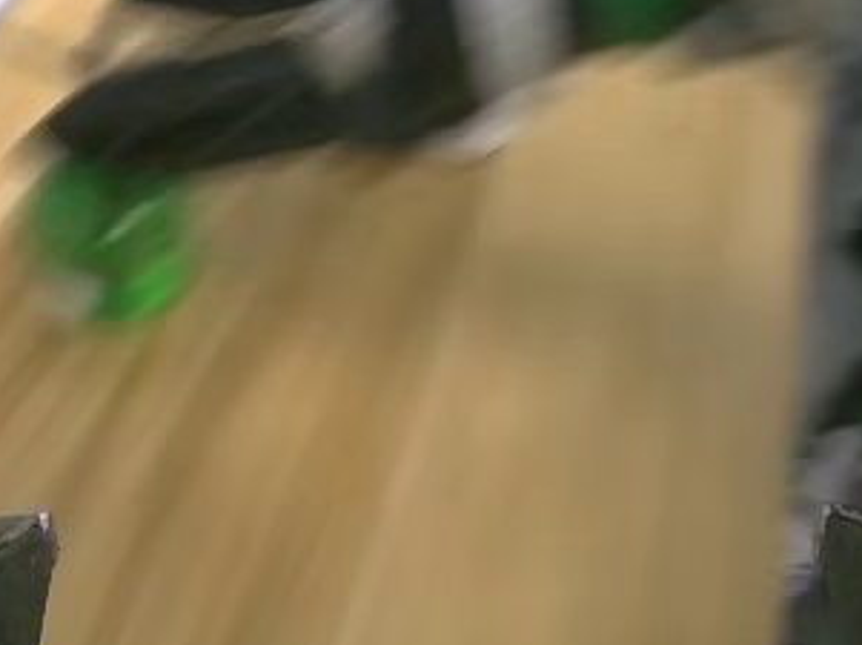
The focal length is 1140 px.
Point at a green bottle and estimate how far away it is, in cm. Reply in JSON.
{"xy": [104, 227], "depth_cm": 30.0}
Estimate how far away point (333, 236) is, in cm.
35.2
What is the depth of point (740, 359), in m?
0.333
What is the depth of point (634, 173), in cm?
38.7
